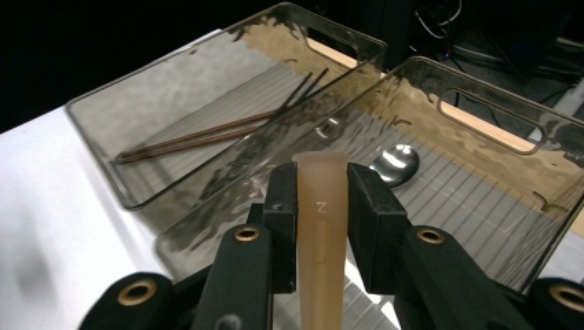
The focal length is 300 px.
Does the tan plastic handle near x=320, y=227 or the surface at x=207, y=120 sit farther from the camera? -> surface at x=207, y=120
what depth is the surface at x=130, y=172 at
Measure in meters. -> 0.309
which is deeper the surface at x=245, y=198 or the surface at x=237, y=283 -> surface at x=245, y=198
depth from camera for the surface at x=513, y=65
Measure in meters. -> 1.276
